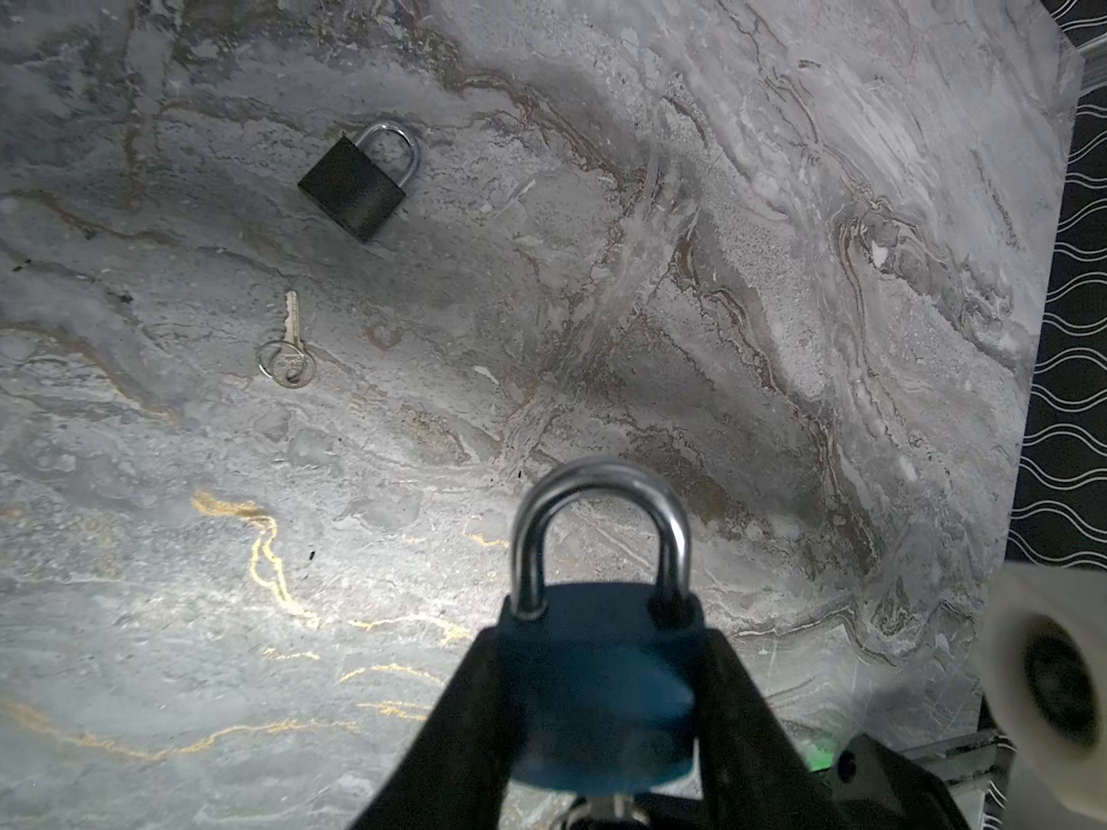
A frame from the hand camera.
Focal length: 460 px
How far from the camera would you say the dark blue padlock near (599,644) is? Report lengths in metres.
Close to 0.079 m.

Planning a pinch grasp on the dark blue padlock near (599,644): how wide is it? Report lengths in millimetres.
That'd be about 36 mm.

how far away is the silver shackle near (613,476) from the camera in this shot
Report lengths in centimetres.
Depth: 7.7 cm.

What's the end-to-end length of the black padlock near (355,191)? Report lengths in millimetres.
Around 51 mm long.

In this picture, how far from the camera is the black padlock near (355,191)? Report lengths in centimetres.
Close to 20.1 cm.

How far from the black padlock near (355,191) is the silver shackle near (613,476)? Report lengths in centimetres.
Straight line: 18.9 cm.

